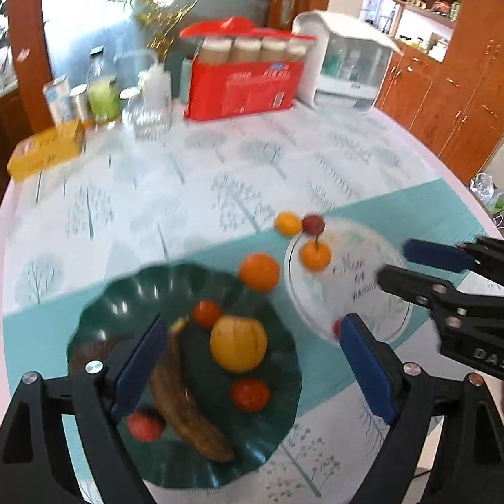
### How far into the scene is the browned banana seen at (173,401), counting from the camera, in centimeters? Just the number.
18.2

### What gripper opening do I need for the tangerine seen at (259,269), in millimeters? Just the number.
46

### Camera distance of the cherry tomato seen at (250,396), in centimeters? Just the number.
20.1

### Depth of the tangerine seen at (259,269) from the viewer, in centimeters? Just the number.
27.3

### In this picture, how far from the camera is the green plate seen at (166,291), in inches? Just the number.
10.4

